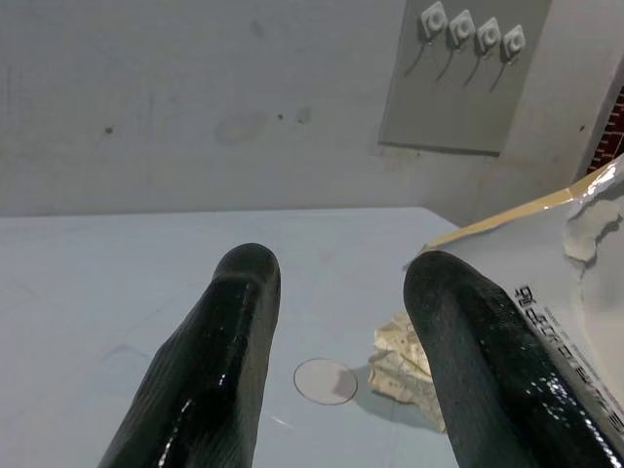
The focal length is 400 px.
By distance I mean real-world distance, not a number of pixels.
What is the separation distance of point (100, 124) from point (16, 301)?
0.300 meters

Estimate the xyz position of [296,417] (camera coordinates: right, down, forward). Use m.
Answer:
(-0.013, 0.125, 0.270)

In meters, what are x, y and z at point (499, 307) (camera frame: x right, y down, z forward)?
(0.033, 0.013, 0.072)

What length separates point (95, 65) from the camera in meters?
0.536

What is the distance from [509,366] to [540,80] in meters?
0.968

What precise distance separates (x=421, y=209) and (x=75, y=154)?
64.5 centimetres

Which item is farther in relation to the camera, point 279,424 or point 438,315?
point 279,424

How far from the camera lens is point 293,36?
0.618 m

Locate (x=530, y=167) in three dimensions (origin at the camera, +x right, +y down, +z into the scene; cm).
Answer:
(50.1, -15.7, 92.5)

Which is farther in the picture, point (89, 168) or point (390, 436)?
point (89, 168)

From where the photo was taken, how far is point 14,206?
558mm

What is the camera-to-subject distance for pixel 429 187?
854mm

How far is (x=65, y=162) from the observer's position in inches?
22.22

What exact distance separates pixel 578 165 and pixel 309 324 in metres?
0.927

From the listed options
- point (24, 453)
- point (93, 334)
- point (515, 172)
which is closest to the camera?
point (24, 453)

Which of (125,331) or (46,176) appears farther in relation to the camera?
(46,176)

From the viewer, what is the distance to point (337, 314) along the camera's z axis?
39.7 cm

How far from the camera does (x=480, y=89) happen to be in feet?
2.585

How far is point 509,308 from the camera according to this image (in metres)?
0.072

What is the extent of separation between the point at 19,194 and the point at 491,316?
66.7 centimetres

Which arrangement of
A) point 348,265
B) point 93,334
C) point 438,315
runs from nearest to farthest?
point 438,315 < point 93,334 < point 348,265

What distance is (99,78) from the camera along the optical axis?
54.3 centimetres

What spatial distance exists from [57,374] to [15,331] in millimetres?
74
